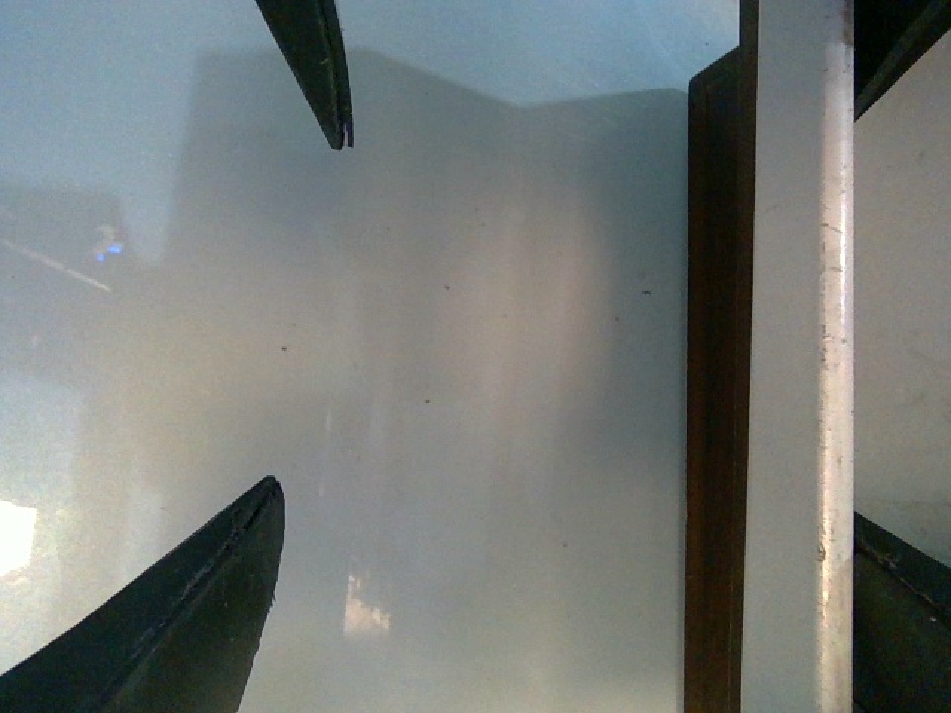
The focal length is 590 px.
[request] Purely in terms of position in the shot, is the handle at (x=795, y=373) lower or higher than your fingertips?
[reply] higher
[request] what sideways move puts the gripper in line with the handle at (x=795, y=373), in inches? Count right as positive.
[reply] +1.4
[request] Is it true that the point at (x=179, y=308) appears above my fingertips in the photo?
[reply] yes
